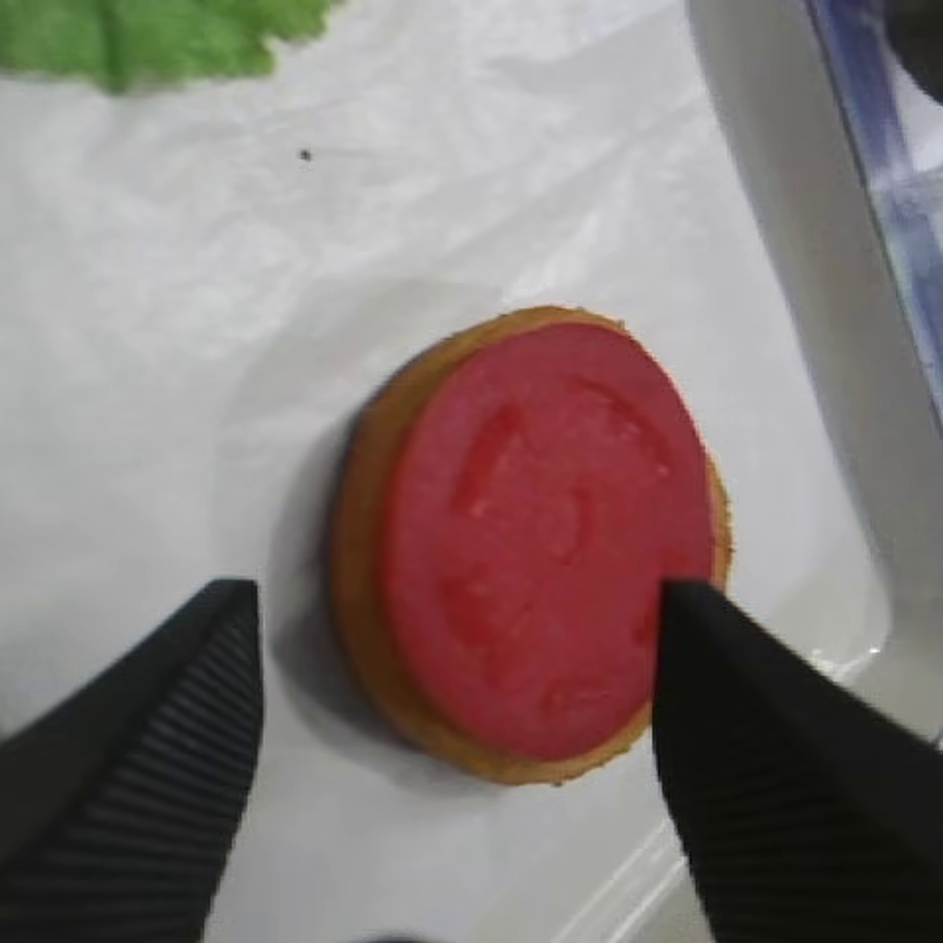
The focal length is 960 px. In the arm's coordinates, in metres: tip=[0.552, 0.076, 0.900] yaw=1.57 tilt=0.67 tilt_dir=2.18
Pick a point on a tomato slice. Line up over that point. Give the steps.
Tomato slice: pixel (545, 531)
Where the gripper would land: (261, 573)
Offset right in the image ≈ 0.047 m
Offset up in the image ≈ 0.007 m
Image right, in the arm's axes = (cos(yaw), sin(yaw)) = (cos(1.57), sin(1.57)) = (0.001, 1.000)
Image up, in the arm's axes = (-sin(yaw), cos(yaw)) = (-1.000, 0.001)
Move = offset right × image right + offset up × image up = 0.047 × (0.001, 1.000) + 0.007 × (-1.000, 0.001) = (-0.007, 0.047) m
Target = tip + move = (0.552, 0.076) + (-0.007, 0.047) = (0.545, 0.123) m
Length of the move = √((-0.007)² + 0.047²) = 0.048 m
Lined up before the move (within 0.02 m)? 0.048 ≥ 0.02, so no
